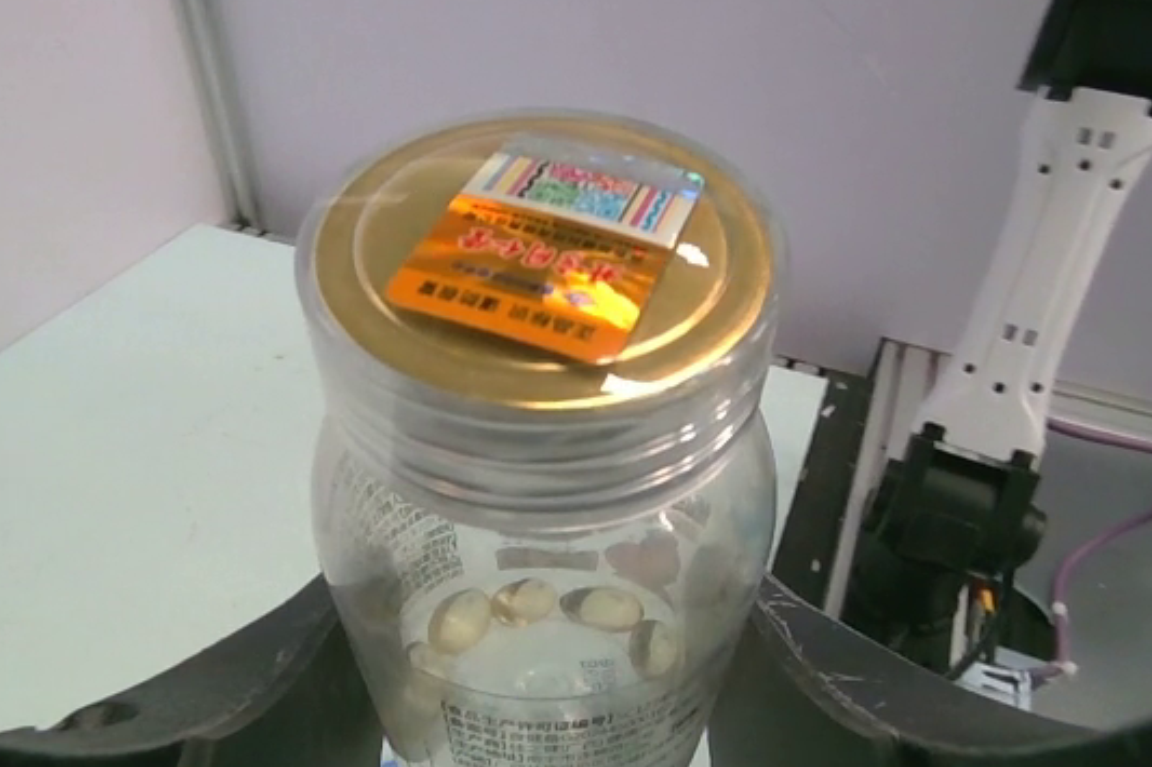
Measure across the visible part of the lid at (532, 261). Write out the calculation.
Actual size ≈ 4.2 cm
Opposite edges: (312, 261), (779, 261)
Size in the image = 779 − 312 = 467 px
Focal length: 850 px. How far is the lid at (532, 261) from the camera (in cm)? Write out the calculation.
Distance from the camera = focal length × actual size ÷ size in the image = 850 × 4.2 ÷ 467 = 7.6 cm
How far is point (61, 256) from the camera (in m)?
0.78
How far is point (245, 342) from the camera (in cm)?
80.5
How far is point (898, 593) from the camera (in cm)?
50.1
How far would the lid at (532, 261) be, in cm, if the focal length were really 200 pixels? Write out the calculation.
Distance from the camera = focal length × actual size ÷ size in the image = 200 × 4.2 ÷ 467 = 1.8 cm
